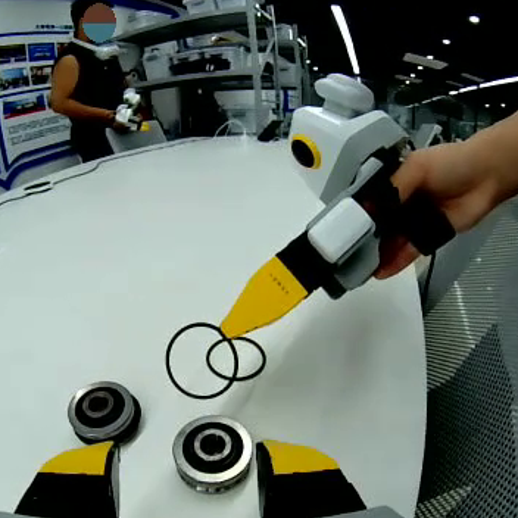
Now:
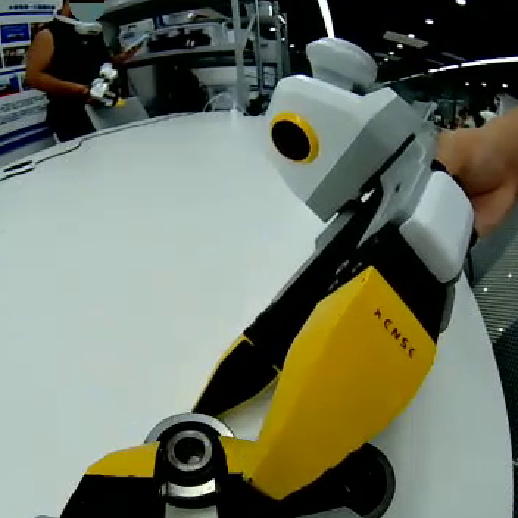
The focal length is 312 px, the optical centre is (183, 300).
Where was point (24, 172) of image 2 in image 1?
[42, 192]
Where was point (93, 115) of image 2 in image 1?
[113, 138]
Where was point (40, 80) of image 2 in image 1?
[63, 105]
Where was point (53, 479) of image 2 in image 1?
[15, 421]
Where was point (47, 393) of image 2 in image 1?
[25, 366]
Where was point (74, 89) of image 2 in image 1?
[98, 113]
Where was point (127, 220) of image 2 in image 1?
[115, 241]
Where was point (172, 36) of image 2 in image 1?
[193, 59]
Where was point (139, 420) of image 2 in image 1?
[81, 387]
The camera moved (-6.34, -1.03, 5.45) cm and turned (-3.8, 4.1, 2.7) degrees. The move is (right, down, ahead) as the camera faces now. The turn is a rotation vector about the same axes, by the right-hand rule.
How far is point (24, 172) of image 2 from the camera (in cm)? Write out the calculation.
In image 1: (42, 192)
Lens distortion: too large to triangulate
Depth by eye ~ 70.1 cm
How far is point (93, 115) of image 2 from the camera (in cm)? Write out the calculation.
In image 1: (113, 138)
Lens distortion: too large to triangulate
Depth by eye ~ 124.4 cm
